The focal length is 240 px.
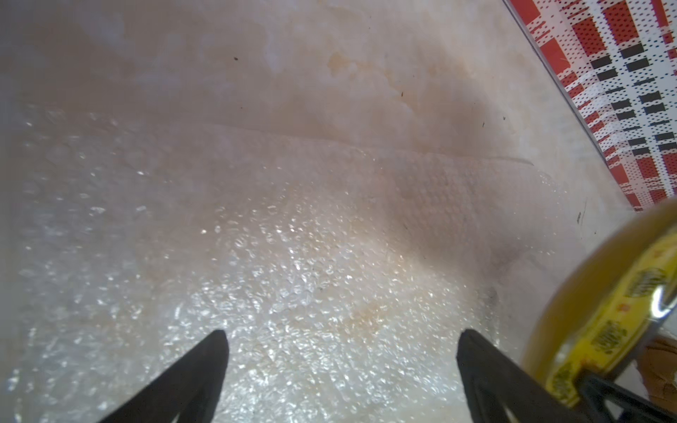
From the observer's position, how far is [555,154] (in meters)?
0.38

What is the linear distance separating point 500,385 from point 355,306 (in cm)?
13.8

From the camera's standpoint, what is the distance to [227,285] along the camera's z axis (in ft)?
0.51

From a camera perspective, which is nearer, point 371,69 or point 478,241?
point 371,69

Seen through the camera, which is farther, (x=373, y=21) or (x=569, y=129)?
(x=569, y=129)

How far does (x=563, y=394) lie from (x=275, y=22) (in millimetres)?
318

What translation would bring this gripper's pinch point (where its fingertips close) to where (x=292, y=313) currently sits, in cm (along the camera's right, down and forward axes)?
(-3.6, 2.2, 8.1)

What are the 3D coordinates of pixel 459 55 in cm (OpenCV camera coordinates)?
(13.6, -16.5, 27.2)

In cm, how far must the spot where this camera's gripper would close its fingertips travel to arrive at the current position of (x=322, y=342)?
10.4

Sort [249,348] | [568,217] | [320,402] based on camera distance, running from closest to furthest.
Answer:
1. [249,348]
2. [320,402]
3. [568,217]

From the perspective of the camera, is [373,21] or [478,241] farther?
[478,241]

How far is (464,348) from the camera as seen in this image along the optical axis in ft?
0.30

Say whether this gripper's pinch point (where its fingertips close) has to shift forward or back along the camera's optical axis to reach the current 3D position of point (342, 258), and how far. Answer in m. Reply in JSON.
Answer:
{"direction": "forward", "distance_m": 0.101}

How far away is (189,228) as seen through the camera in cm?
14.8

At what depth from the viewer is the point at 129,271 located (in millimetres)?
134

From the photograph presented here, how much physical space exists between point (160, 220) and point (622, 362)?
307 mm

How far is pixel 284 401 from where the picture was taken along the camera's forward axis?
0.565 feet

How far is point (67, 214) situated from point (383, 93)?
0.757ft

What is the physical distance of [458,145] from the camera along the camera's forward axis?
0.27 meters

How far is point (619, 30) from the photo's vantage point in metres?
0.35

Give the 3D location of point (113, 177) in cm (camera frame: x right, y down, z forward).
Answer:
(-12.7, -1.6, 13.2)

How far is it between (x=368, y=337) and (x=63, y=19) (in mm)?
273

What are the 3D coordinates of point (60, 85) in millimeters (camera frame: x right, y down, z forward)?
(-146, -60, 123)

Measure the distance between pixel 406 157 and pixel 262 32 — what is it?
15.2cm

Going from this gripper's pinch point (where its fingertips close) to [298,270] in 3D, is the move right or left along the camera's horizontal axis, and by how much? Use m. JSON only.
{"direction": "left", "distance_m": 0.033}

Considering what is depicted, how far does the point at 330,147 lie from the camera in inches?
7.61

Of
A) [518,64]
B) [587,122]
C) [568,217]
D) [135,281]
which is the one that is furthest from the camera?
[587,122]
